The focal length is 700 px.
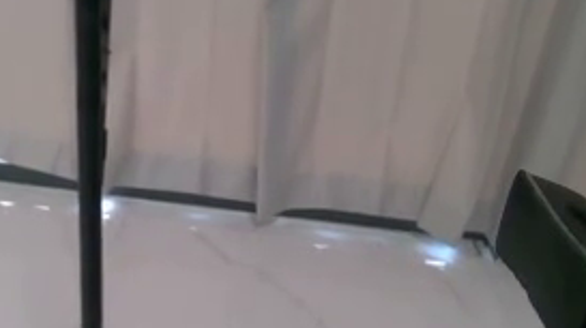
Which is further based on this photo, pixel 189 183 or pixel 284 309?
pixel 189 183

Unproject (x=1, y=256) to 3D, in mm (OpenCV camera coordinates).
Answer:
(-574, 182, 1304)

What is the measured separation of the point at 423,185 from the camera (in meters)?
1.602

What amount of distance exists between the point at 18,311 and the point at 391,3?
91.8cm

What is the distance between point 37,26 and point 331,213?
2.506 feet

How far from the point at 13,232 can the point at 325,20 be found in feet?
2.518

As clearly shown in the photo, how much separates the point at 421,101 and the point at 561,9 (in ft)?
0.982

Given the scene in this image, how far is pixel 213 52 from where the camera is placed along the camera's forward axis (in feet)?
4.778

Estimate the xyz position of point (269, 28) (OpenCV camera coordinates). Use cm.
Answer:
(-5.0, -26.4, 140.8)

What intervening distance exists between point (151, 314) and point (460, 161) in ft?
2.387

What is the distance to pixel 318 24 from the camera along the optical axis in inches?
56.74

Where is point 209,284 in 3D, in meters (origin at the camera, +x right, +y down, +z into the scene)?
(-0.162, 0.234, 1.337)

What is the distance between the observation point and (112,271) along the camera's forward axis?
132.8 centimetres

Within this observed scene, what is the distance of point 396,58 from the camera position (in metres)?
1.476

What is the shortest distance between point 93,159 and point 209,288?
2.430 feet

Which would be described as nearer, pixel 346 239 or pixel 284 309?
pixel 284 309

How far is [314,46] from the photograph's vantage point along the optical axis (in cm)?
146.1

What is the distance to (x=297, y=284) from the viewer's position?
1386 mm

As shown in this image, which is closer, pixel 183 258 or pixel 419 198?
pixel 183 258

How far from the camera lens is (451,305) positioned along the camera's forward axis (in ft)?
4.635

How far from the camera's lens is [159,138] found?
154.2cm
